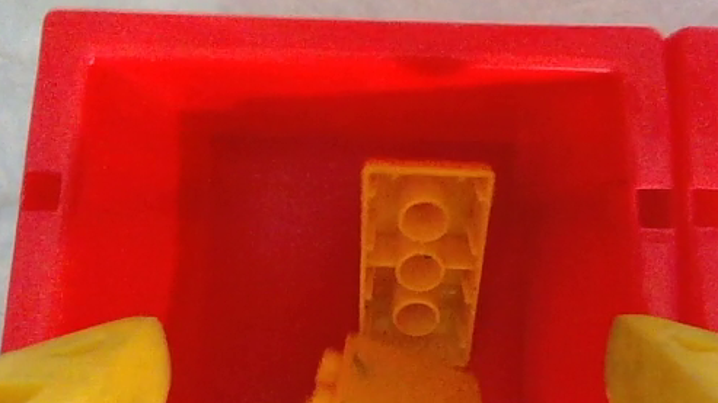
<question>does the gripper's pointing line pass within 2 inches of the yellow brick at x=425, y=264
A) No B) Yes</question>
<answer>B</answer>
